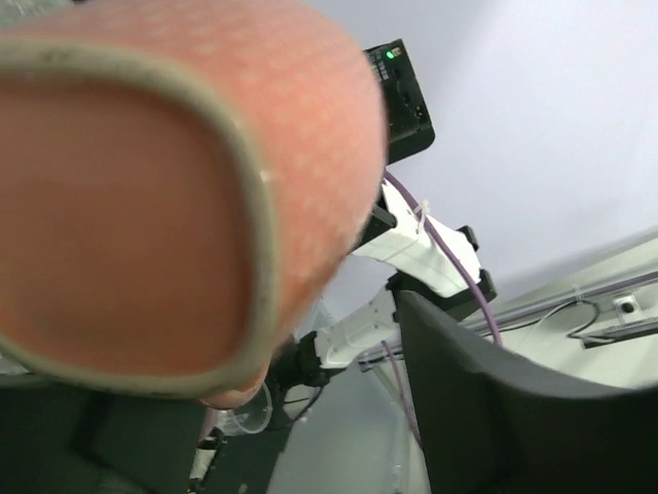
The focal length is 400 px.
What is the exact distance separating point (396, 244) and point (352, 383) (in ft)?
2.348

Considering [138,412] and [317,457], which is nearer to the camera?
[138,412]

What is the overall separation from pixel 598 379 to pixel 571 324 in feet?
1.078

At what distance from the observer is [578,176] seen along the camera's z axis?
30.72 inches

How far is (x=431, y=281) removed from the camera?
17.30 inches

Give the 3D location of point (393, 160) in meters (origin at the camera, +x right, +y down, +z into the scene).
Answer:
(0.045, -0.062, 0.277)

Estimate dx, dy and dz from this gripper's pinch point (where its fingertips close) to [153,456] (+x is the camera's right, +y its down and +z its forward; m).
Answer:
(-0.033, 0.028, -0.061)

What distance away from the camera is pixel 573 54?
0.671 metres

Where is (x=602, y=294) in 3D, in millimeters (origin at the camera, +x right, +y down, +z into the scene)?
(579, 95, 837)

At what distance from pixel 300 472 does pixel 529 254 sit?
2.136ft

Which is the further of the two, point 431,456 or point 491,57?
point 491,57

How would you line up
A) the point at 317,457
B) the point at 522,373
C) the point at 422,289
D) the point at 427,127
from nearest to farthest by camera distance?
the point at 522,373 → the point at 427,127 → the point at 422,289 → the point at 317,457

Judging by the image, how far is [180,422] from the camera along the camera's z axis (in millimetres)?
104

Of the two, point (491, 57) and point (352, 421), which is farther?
point (352, 421)

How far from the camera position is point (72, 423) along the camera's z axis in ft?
0.197

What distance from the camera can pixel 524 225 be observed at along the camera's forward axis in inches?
33.38

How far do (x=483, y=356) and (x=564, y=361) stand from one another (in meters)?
1.148

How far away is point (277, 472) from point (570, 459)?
0.721 meters

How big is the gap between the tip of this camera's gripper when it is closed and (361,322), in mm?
452

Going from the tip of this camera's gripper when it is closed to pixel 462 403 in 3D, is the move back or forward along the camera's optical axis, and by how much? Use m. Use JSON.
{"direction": "back", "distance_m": 0.071}

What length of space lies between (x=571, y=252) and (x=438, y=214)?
12.05 inches

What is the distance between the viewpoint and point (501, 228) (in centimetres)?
85.6

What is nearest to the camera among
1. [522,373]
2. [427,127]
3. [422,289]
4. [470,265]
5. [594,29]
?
[522,373]

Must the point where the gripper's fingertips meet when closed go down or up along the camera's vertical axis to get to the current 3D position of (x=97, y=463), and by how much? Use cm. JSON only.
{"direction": "down", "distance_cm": 1.9}

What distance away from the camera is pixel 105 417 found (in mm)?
69

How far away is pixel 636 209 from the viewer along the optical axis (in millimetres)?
805

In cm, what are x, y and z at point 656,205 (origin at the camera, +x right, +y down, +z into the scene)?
(66.0, -8.9, 79.8)
